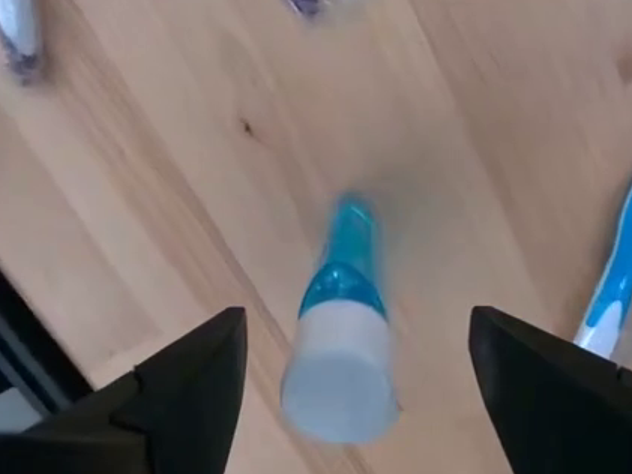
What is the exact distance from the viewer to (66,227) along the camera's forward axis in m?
0.189

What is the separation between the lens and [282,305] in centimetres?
18.9

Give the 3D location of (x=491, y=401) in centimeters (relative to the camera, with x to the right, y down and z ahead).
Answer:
(3.5, 3.3, 9.6)

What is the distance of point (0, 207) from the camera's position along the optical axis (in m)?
0.190

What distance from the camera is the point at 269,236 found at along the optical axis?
180mm

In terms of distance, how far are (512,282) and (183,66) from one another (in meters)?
0.136

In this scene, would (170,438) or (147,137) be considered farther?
(147,137)

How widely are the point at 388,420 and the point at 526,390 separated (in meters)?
0.026

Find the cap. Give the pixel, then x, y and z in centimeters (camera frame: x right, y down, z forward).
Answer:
(341, 384), at (0.5, 2.8, 9.1)

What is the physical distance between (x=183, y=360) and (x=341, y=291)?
0.136 feet

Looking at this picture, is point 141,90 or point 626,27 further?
point 141,90

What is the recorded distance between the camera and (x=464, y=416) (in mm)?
196

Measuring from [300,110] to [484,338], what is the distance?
0.098 m

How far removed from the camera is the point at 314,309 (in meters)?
0.105

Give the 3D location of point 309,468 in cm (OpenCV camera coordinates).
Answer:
(-0.3, 10.4, 21.6)

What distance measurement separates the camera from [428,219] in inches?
6.71

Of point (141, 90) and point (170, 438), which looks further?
point (141, 90)

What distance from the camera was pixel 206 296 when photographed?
19.2cm
